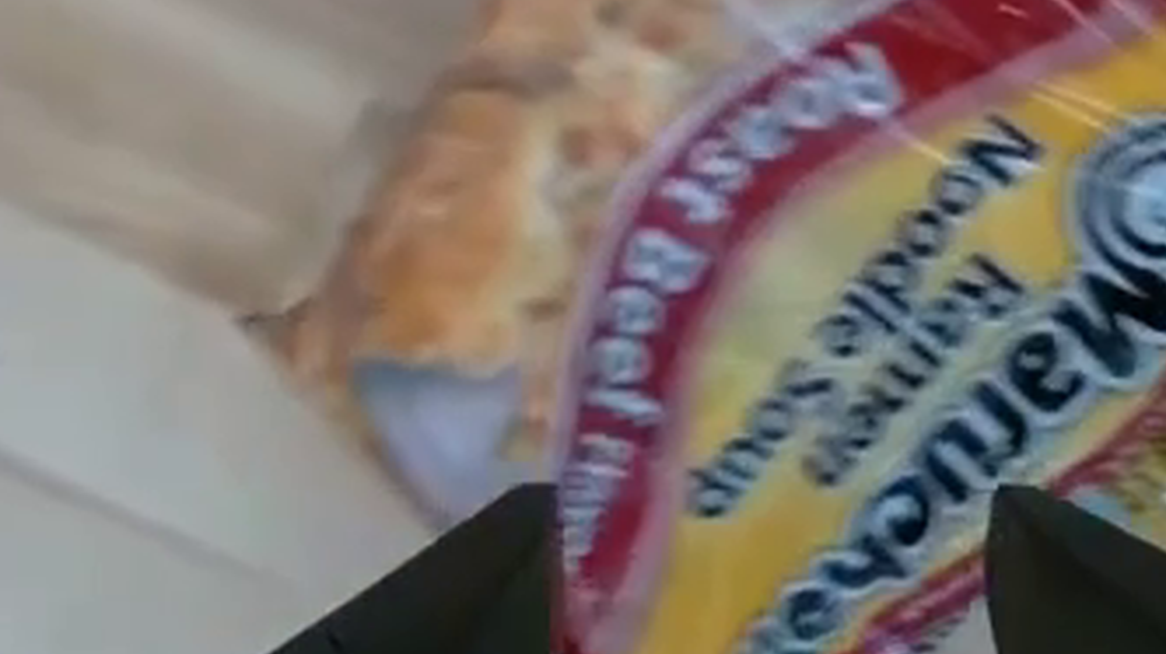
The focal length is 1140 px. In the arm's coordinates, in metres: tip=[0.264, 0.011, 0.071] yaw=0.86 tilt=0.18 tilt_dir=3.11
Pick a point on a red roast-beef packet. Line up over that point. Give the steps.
Red roast-beef packet: at (873, 372)
Going straight down, the gripper lands at: (793, 417)
Offset right in the image: about 0.010 m
Offset up in the image: about 0.006 m
Image right, in the arm's axes = (cos(yaw), sin(yaw)) = (cos(0.86), sin(0.86)) = (0.652, 0.758)
Image up, in the arm's axes = (-sin(yaw), cos(yaw)) = (-0.758, 0.652)
Move = offset right * image right + offset up * image up = 0.010 * (0.652, 0.758) + 0.006 * (-0.758, 0.652) = (0.002, 0.011) m
New position = tip + move = (0.264, 0.011) + (0.002, 0.011) = (0.266, 0.022) m
Length of the move = sqrt(0.002^2 + 0.011^2) = 0.011 m
Already lined up (within 0.02 m)? 0.011 < 0.02, so yes
